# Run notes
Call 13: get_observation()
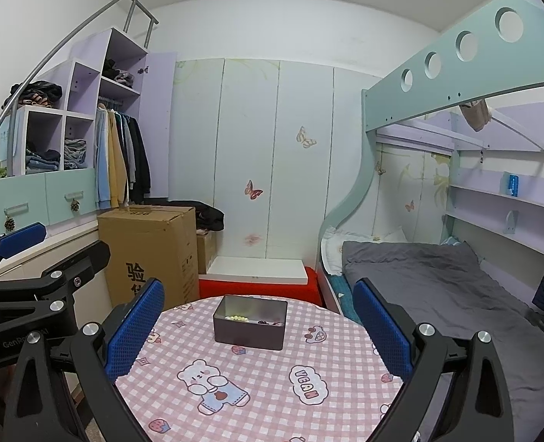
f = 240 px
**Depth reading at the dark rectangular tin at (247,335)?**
~1.4 feet

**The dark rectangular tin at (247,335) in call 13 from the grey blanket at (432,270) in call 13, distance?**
~4.1 feet

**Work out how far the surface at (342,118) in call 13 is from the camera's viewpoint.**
~5.0 feet

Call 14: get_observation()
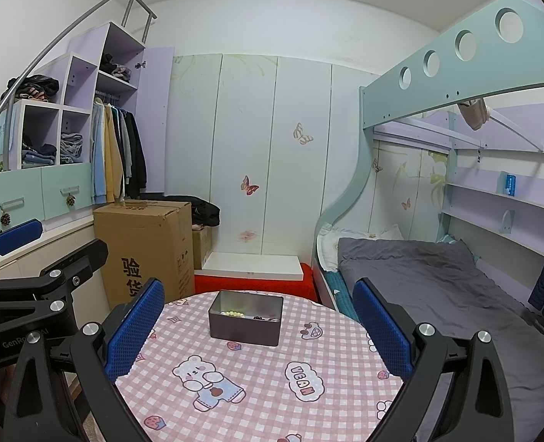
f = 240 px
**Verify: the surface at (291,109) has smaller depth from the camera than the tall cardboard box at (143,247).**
no

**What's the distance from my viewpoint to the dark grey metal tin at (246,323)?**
~1.4 feet

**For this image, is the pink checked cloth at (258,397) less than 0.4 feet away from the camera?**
no

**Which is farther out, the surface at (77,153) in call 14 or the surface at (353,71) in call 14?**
the surface at (353,71) in call 14

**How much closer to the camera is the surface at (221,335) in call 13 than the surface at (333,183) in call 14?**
3.9 feet

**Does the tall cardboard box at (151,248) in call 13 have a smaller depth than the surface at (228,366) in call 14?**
no

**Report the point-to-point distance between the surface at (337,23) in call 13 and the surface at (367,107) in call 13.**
~2.6 feet

